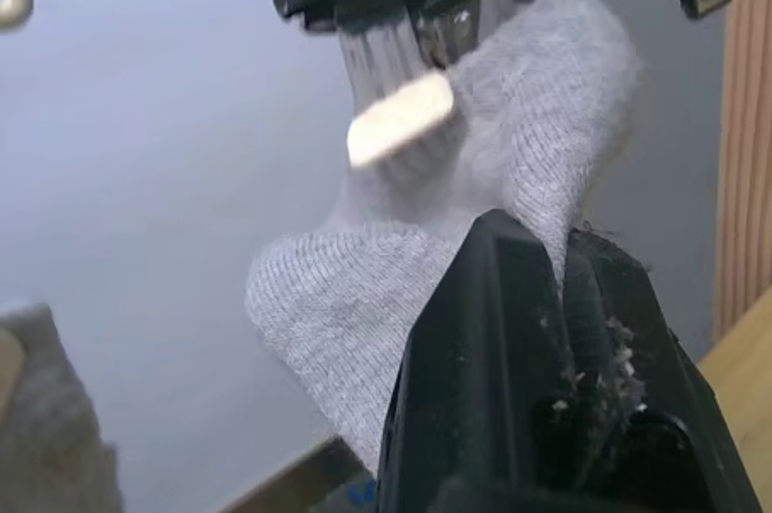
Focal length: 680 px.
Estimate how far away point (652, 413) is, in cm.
6.0
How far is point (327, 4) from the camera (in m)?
0.118
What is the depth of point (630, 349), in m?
0.066
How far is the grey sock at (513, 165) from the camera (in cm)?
11.1
